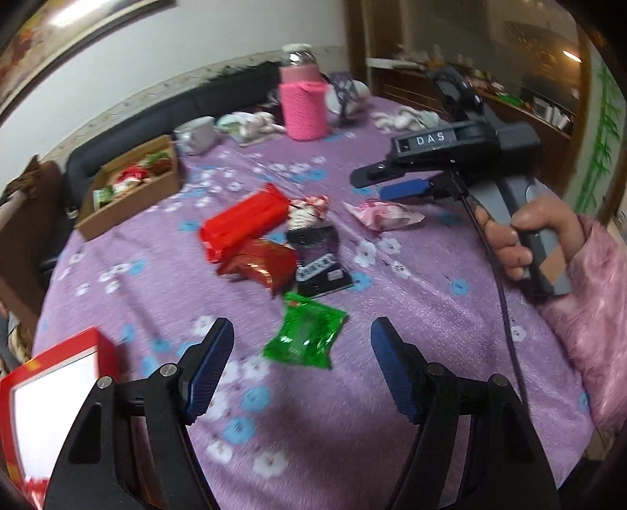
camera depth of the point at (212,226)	9.5 inches
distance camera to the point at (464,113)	5.1 inches
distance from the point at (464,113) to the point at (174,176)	14.7 inches
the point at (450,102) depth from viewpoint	5.3 inches
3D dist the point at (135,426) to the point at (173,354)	2.8 inches
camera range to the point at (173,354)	6.3 inches
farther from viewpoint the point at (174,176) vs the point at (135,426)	the point at (174,176)
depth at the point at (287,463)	4.1 inches
